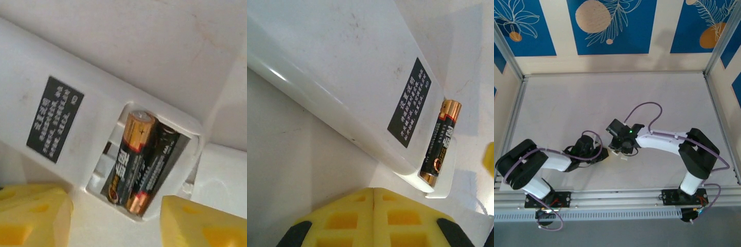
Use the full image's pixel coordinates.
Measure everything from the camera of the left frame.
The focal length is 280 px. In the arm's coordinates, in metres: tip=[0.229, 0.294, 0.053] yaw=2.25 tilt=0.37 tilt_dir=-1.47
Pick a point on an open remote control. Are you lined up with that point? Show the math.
Open remote control: pixel (8, 89)
Going straight down, the gripper lands at: (132, 178)
Offset right in the image ≈ -0.058 m
Offset up in the image ≈ 0.033 m
Image right, in the arm's axes = (cos(yaw), sin(yaw)) = (cos(2.25), sin(2.25)) = (-0.628, 0.778)
Image up, in the arm's axes = (-sin(yaw), cos(yaw)) = (-0.778, -0.628)
Move = offset right * image right + offset up * image up = -0.058 * (-0.628, 0.778) + 0.033 * (-0.778, -0.628) = (0.011, -0.066) m
Target = tip + move = (0.229, 0.294) + (0.011, -0.066) = (0.240, 0.228) m
Distance to move = sqrt(0.011^2 + (-0.066)^2) = 0.067 m
Lined up (within 0.02 m)? 0.067 >= 0.02, so no
